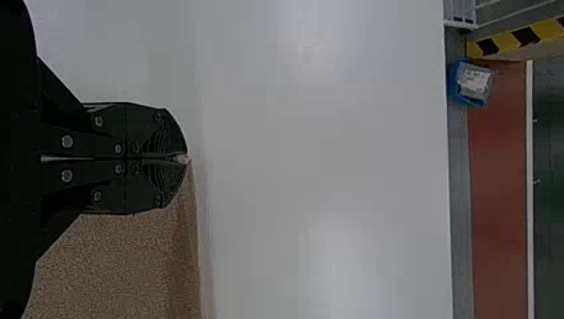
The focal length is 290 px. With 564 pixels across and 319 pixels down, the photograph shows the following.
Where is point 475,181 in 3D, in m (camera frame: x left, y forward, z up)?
(-1.319, 1.949, -0.158)

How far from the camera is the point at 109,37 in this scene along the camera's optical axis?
22.8 cm

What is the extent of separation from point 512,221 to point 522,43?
1.39 meters

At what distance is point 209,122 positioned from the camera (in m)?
0.27

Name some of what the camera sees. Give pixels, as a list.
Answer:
- towel [113, 266]

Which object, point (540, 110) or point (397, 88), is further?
point (540, 110)

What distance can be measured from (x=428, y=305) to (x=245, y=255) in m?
0.31

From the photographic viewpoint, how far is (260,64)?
0.29m

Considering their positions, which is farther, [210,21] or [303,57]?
[303,57]

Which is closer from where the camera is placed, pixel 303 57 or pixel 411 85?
pixel 303 57

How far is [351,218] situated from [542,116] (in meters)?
3.00

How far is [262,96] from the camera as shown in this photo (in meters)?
0.29

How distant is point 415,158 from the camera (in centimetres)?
39.6

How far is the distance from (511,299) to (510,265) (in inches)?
11.52

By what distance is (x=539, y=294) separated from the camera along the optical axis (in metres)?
2.54

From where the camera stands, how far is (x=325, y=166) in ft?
1.07

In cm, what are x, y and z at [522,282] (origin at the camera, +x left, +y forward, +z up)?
(-198.6, 236.2, -103.0)

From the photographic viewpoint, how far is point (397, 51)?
37.1 cm
